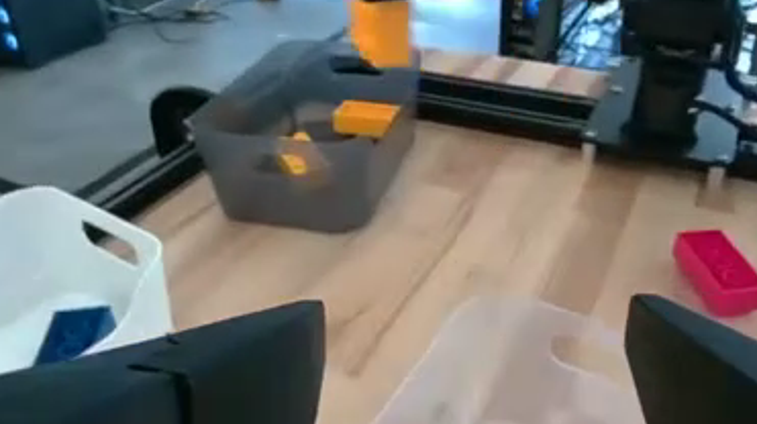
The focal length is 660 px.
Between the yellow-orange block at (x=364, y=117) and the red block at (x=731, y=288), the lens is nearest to the red block.
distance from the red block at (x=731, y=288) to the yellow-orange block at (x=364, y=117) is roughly 341 millimetres
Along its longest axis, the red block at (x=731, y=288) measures 71 millimetres.
